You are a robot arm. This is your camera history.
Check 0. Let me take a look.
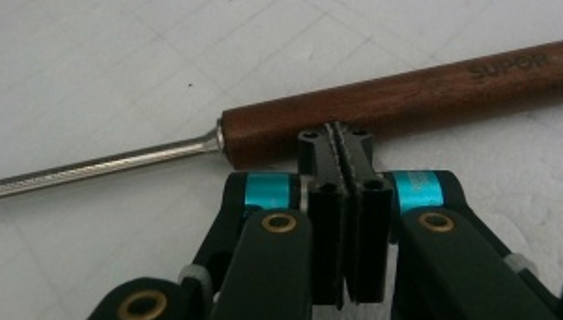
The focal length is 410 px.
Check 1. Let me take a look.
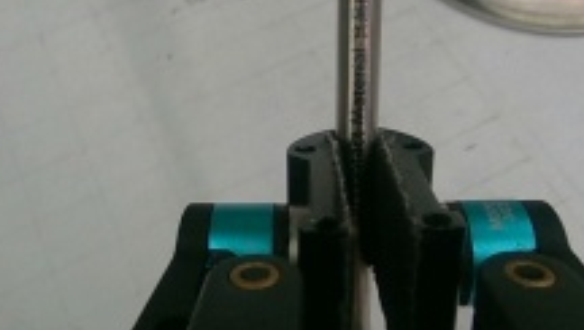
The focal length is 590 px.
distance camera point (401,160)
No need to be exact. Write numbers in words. ninety-two millimetres
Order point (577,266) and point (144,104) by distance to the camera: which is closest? point (577,266)
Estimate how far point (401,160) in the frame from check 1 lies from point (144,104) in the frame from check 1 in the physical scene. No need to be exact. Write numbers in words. one hundred fifty-four millimetres
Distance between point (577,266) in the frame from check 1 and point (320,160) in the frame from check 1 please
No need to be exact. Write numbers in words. forty millimetres
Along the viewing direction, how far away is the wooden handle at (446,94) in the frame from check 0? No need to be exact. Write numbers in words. one hundred seven millimetres
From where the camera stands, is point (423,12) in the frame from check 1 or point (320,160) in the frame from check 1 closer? point (320,160) in the frame from check 1
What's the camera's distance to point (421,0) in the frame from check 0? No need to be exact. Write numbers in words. one hundred forty-three millimetres
